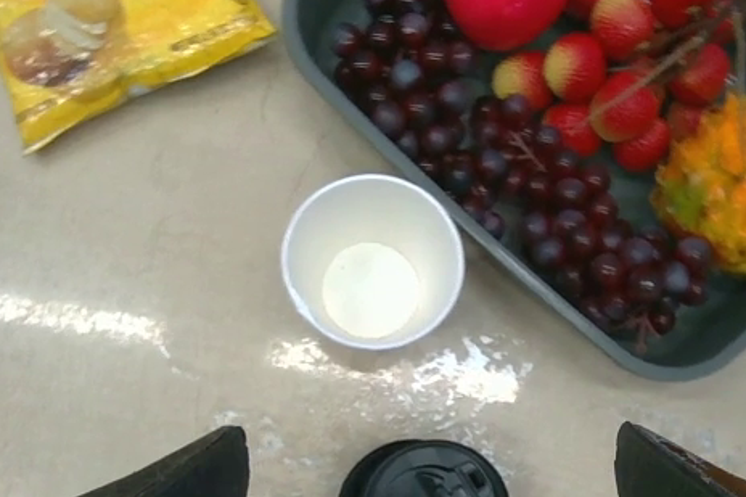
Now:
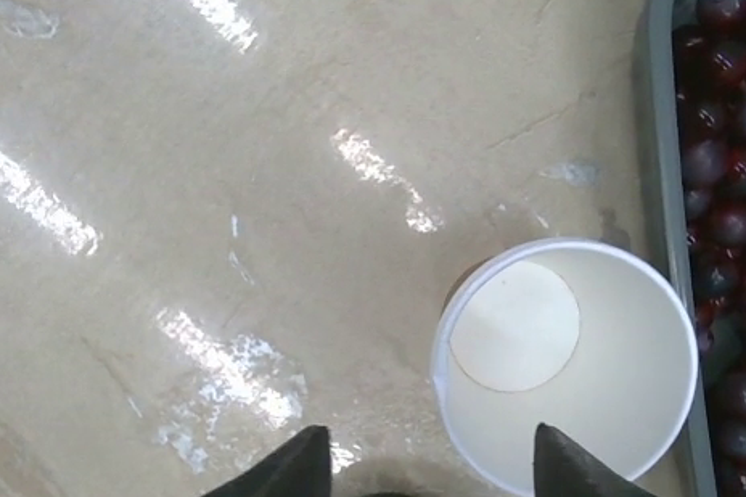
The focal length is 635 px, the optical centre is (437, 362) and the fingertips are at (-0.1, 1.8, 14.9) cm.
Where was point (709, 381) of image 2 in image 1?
[518, 242]
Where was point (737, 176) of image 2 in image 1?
[416, 112]
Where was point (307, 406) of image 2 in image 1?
[283, 434]
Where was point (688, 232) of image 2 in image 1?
[421, 163]
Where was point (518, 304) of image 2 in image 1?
[360, 275]
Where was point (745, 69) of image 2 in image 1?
[377, 60]
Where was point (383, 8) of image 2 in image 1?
[174, 173]
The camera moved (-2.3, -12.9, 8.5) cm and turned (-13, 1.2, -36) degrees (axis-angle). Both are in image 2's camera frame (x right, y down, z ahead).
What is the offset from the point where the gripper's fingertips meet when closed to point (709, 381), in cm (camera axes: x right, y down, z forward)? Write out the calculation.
In image 1: (518, 242)
Lens distortion: small
With the camera's turn undone = (518, 242) rotated by (13, -1.2, 36) degrees = (613, 167)
Shift in y = 167 − 381 = -214 px
Pixels from centre = 167 − 362 = -195 px
Depth = (focal length × move down − pixels from centre × move ahead) ÷ shift = (635 × (-12.9) − (-195) × 8.5) ÷ (-214) = (-8191.5 − (-1657.5)) ÷ (-214) = -6534 ÷ (-214) = 30.5 cm
Right of the camera ≈ 13.2 cm
Down from the camera ≈ 1.0 cm
Offset = (right, down, depth) − fingertips = (13.2, 1.0, 30.5) − (-0.1, 1.8, 14.9) = (13.3, -0.8, 15.6) cm
If I closed now, would that point be between the fingertips? no
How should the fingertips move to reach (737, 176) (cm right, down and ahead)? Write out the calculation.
In image 1: (416, 112)
Lens distortion: small
With the camera's turn undone = (416, 112) rotated by (13, -1.2, 36) degrees = (617, -26)
Shift in y = -26 − 176 = -202 px
Pixels from centre = -26 − 362 = -388 px
Depth = (focal length × move down − pixels from centre × move ahead) ÷ shift = (635 × (-12.9) − (-388) × 8.5) ÷ (-202) = (-8191.5 − (-3298)) ÷ (-202) = -4893.5 ÷ (-202) = 24.2 cm
Right of the camera ≈ 11.6 cm
Down from the camera ≈ -7.2 cm
Offset = (right, down, depth) − fingertips = (11.6, -7.2, 24.2) − (-0.1, 1.8, 14.9) = (11.7, -9.0, 9.3) cm
If I closed now, would that point be between the fingertips? no
